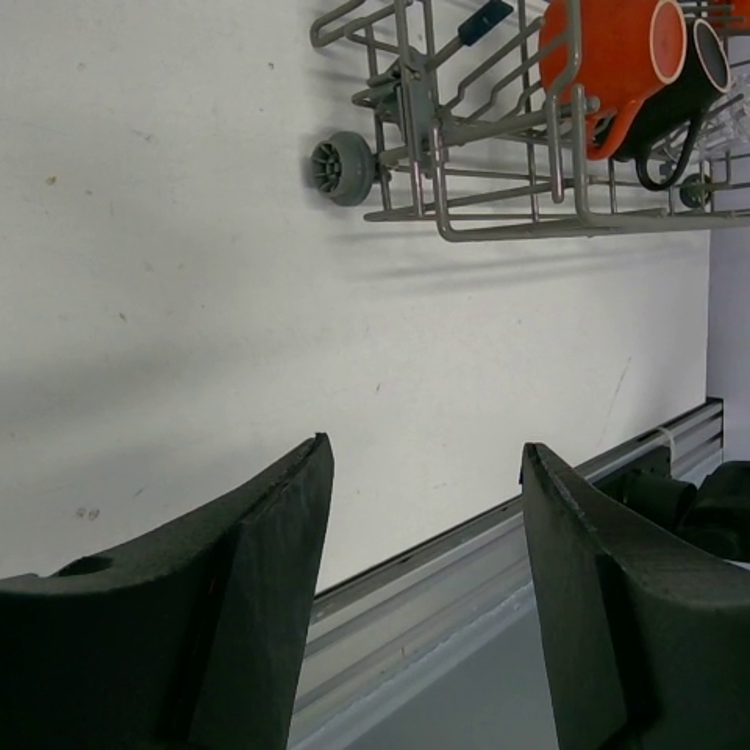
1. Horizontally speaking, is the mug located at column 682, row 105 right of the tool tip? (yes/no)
yes
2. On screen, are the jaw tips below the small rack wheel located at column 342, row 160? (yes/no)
yes
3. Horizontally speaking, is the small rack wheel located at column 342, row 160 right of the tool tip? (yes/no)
no
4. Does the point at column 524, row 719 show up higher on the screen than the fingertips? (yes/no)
no
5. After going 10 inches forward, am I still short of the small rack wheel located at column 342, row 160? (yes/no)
no
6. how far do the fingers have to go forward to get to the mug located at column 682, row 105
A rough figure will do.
12 inches
